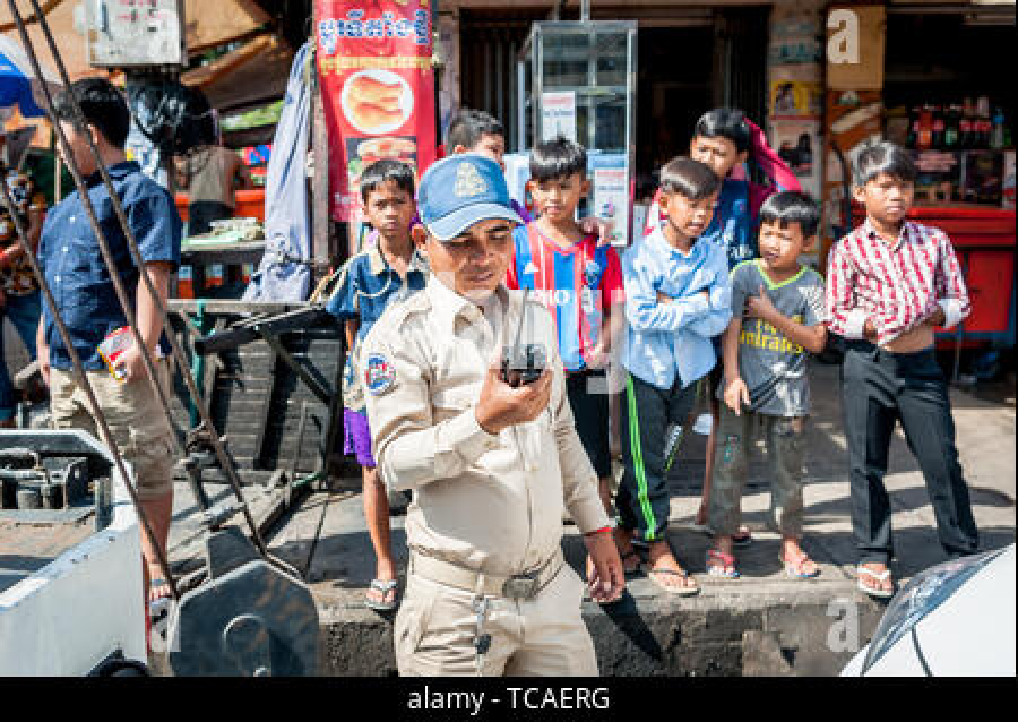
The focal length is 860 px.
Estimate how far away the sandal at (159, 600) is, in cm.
345.1
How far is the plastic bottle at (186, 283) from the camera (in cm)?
523.8
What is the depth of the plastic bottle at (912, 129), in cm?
843.8
